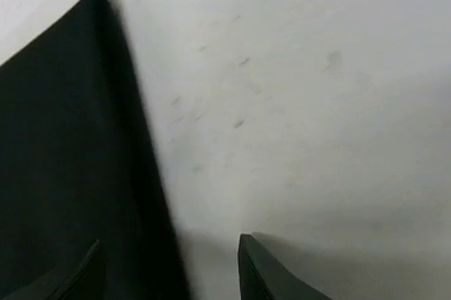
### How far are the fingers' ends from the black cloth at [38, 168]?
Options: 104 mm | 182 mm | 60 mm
104 mm

